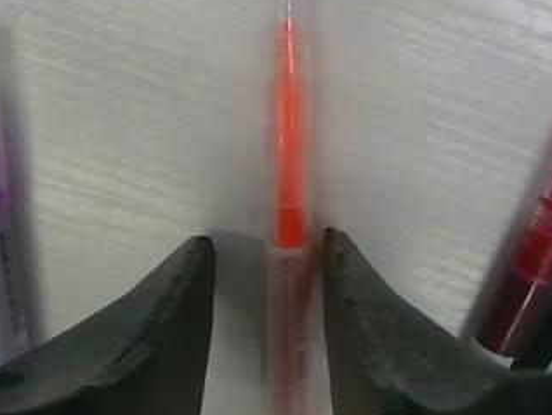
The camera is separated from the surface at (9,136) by 14.5 centimeters.
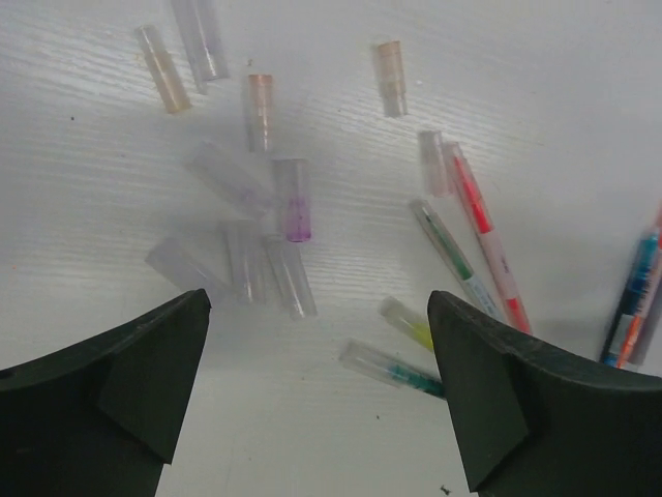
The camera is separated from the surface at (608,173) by 24.0 centimeters.
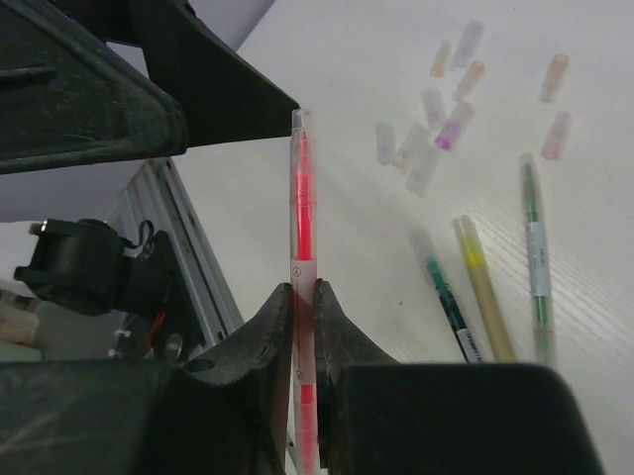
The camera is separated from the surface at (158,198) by 59.2 centimeters.
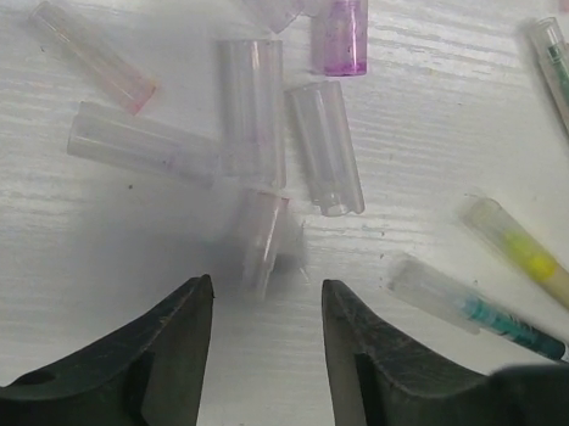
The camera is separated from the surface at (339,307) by 11.3 centimeters.
